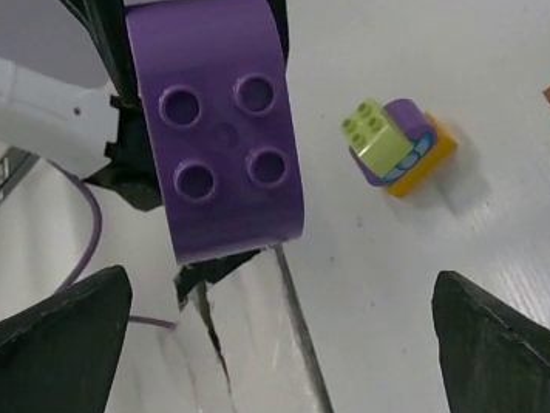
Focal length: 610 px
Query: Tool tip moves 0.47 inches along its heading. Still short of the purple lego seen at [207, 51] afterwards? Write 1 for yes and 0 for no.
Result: 1
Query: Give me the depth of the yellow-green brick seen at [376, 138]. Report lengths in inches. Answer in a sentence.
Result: It's about 16 inches away.
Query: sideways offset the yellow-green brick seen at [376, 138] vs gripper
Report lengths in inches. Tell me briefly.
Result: Maybe 2 inches right.
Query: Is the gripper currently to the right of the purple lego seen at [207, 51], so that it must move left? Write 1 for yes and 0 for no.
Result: 1
